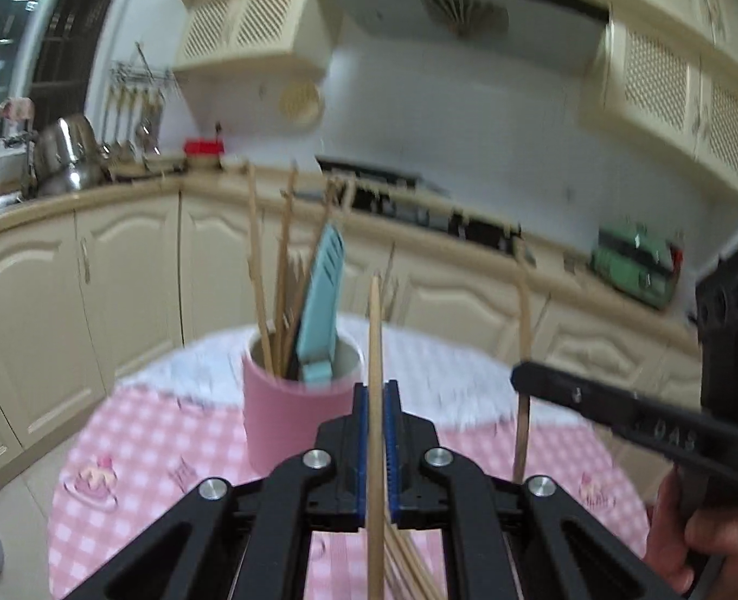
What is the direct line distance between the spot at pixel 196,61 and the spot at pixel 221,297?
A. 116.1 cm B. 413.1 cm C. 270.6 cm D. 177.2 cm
A. 116.1 cm
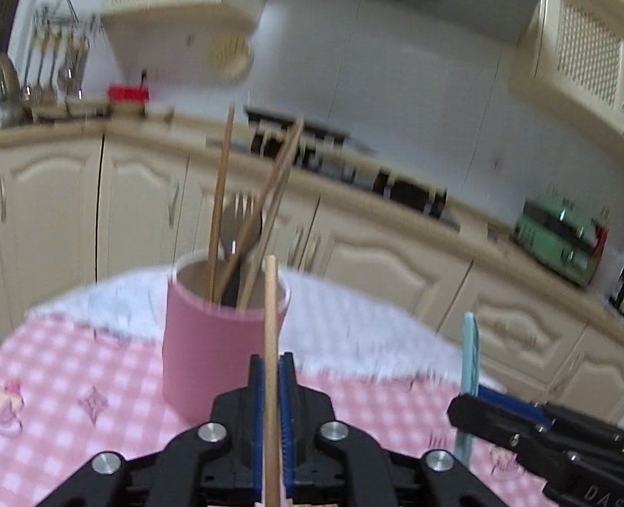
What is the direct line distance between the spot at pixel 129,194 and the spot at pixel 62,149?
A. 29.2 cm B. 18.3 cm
A. 29.2 cm
